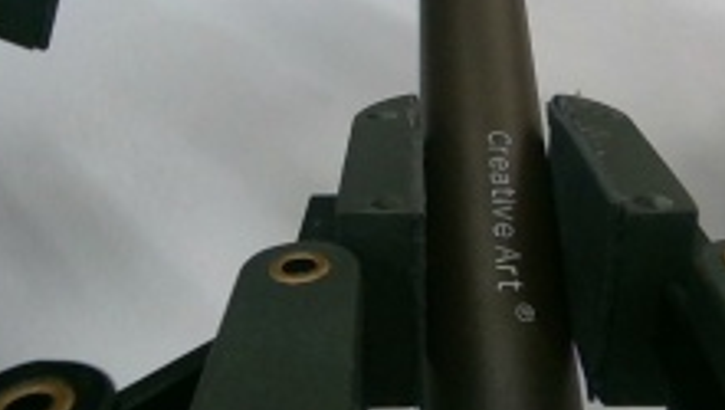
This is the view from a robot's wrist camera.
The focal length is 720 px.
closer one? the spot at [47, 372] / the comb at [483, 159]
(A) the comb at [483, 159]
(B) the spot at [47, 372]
B
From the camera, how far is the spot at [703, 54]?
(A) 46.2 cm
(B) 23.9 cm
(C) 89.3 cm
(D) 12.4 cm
B
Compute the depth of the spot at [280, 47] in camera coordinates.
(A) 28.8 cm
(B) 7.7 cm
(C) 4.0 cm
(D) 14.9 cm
A
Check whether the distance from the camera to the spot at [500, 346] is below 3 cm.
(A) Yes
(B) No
B
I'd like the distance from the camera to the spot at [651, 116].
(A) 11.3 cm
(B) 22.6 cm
B
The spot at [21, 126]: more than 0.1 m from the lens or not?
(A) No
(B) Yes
B
